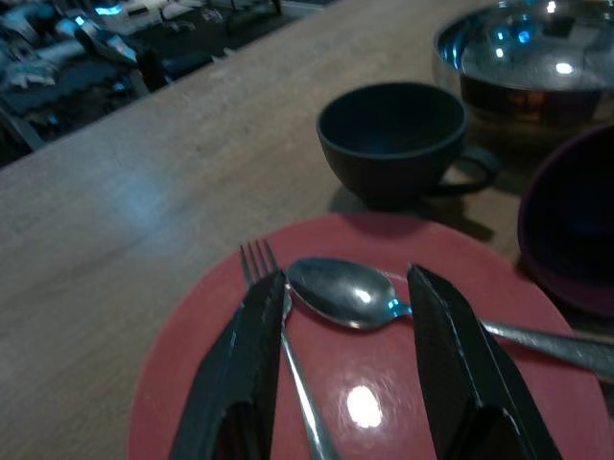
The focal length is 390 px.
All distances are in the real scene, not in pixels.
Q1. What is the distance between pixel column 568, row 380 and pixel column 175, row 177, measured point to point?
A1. About 13.1in.

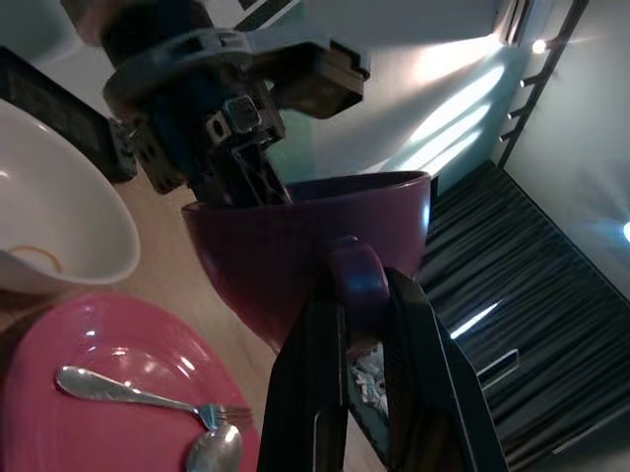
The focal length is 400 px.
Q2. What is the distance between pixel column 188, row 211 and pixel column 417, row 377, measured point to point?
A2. About 3.4in.

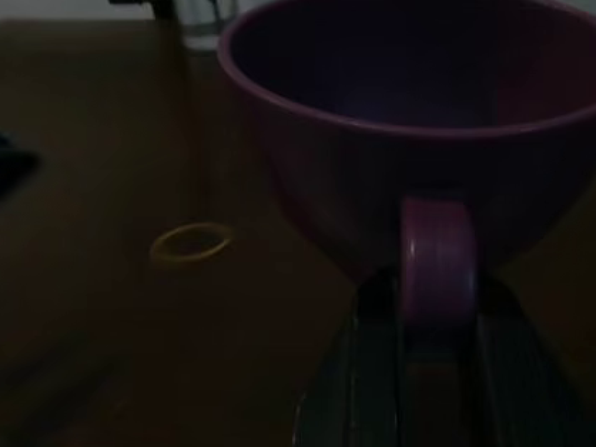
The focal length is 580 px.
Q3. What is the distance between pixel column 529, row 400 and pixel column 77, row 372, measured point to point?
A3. About 8.7in.

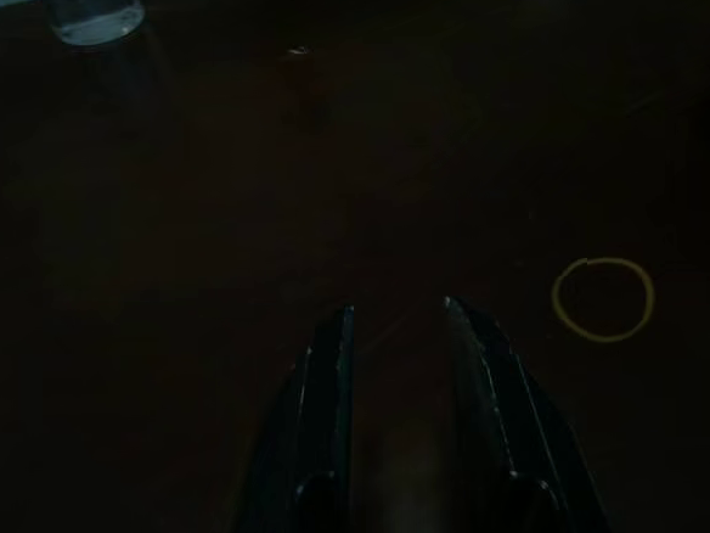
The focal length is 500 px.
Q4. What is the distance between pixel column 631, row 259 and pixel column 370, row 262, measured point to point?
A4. About 4.1in.

